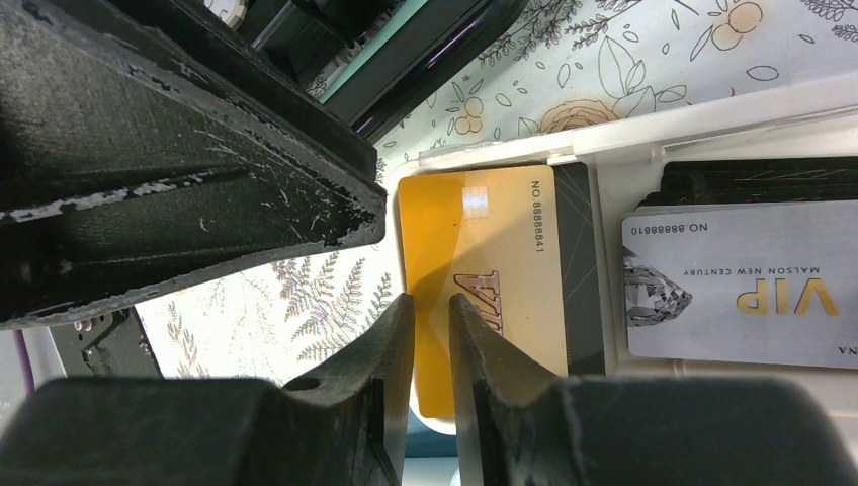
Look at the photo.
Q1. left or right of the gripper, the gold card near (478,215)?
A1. right

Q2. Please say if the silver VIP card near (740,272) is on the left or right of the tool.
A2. right

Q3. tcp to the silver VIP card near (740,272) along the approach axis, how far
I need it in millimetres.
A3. about 8 millimeters

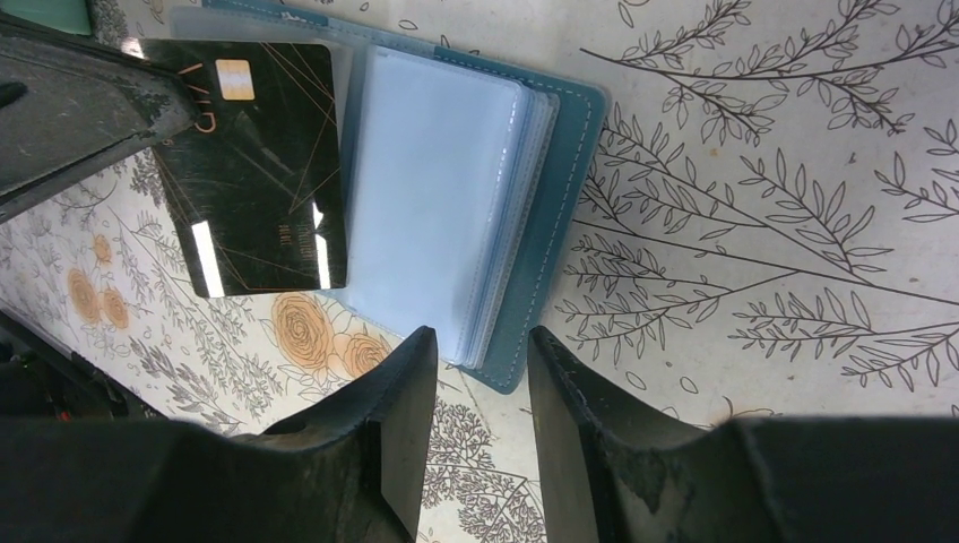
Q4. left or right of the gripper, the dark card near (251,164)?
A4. left

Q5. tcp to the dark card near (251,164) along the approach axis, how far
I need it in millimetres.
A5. about 42 millimeters

